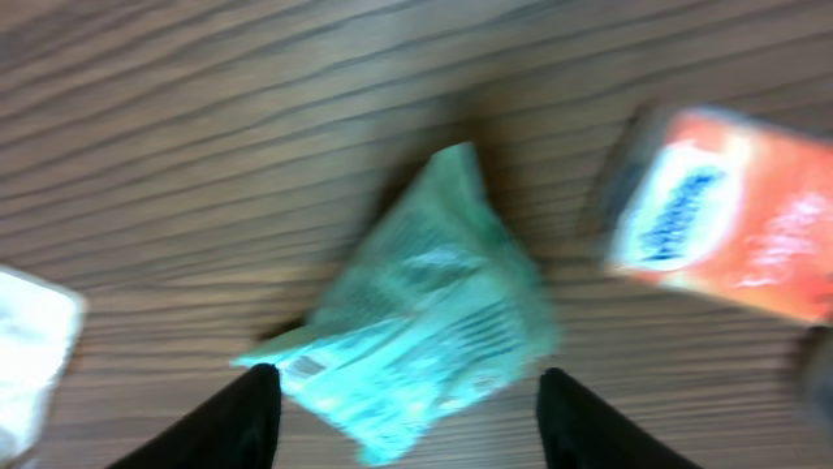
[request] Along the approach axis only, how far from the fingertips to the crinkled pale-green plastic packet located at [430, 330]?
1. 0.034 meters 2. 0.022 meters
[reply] 1. 0.034 meters
